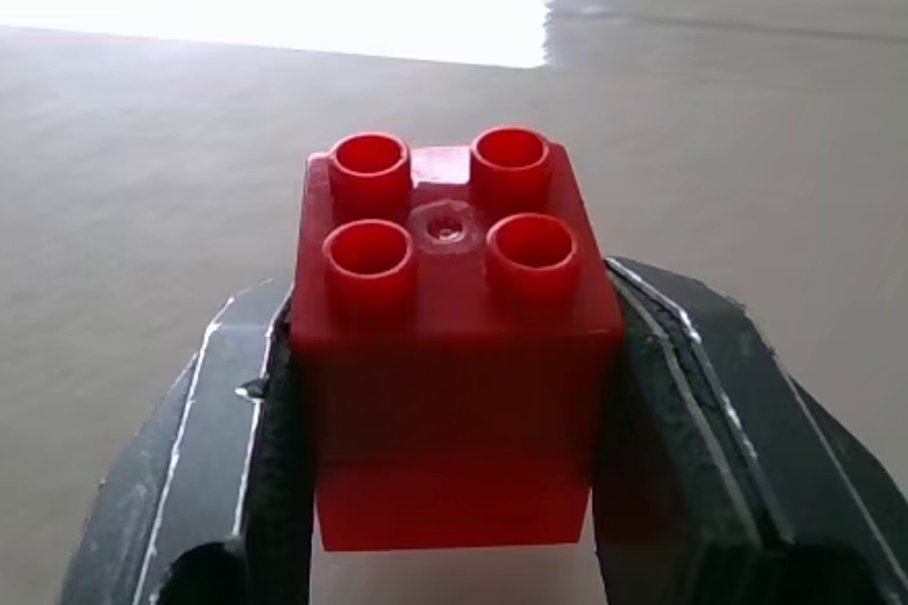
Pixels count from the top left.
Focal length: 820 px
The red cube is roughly 29 mm across.
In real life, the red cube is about 44 mm long.
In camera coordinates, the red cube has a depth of 74 mm.
